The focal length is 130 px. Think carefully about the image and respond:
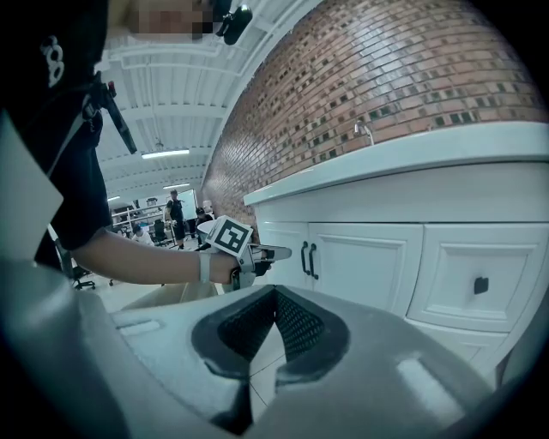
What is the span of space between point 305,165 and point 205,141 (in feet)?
11.623

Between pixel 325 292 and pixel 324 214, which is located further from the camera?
pixel 325 292

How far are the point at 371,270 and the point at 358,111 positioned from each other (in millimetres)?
798

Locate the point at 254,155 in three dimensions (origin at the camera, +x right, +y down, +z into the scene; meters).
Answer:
(-0.250, -0.758, 1.445)

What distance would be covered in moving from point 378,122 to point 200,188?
6035 millimetres

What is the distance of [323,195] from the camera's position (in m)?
0.332

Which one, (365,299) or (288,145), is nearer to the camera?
(365,299)

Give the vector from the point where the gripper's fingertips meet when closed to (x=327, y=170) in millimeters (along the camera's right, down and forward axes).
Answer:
(121, -162, 159)

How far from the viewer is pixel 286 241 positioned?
1.671ft

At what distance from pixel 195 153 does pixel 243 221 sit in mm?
2912

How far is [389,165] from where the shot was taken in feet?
0.544

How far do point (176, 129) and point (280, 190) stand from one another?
3463mm

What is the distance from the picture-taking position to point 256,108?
1225 mm

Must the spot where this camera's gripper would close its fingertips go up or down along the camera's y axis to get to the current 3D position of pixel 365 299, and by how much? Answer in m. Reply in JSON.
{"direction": "down", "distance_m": 0.157}

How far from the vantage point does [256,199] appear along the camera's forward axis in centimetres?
54.1

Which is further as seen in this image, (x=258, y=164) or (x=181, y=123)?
(x=181, y=123)

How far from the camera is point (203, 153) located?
3347 millimetres

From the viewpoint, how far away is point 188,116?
69.49 inches

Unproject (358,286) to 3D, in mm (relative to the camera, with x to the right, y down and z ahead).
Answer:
(218, 176, 283)

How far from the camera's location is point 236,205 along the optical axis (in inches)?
87.01

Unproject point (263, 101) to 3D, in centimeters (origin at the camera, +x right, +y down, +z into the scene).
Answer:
(-12.5, -126.5, 111.2)

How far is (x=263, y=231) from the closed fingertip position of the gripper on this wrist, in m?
0.537

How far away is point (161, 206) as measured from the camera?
4.349 meters

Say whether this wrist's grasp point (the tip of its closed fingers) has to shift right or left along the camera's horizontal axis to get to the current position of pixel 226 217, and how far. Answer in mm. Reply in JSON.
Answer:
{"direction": "left", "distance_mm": 92}

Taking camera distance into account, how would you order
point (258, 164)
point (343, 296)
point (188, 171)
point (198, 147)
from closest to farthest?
point (343, 296), point (258, 164), point (198, 147), point (188, 171)

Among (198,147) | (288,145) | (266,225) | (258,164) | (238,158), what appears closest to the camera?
(266,225)

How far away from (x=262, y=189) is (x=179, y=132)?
3.443m
